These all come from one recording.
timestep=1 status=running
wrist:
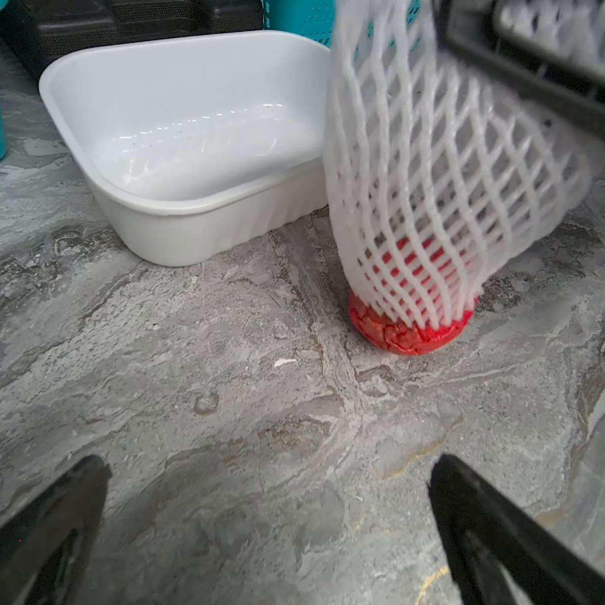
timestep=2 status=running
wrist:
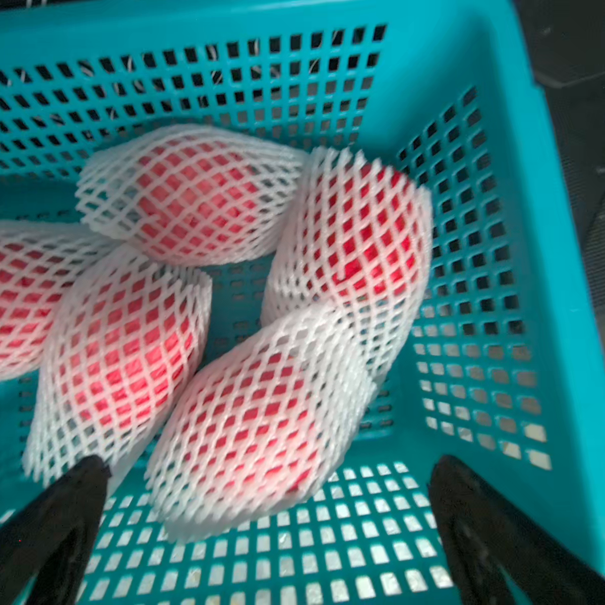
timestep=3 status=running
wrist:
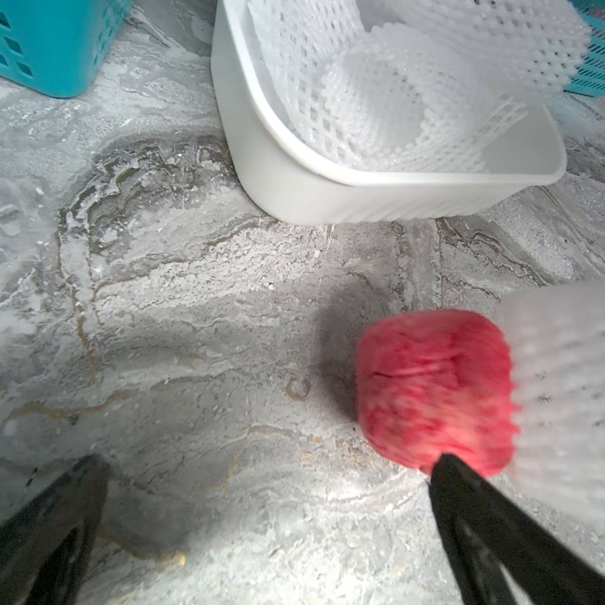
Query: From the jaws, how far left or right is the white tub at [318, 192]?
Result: Should be 0.023 m right.
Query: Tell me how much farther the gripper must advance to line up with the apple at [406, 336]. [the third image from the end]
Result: Something like 0.097 m.
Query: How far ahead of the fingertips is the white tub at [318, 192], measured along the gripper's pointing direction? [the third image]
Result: Something like 0.106 m.
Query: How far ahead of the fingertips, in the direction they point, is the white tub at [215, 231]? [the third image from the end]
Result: The white tub at [215, 231] is 0.133 m ahead.
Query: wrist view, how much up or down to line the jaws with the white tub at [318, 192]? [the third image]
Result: 0.051 m up in the tool frame.
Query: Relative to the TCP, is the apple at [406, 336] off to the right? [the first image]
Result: yes
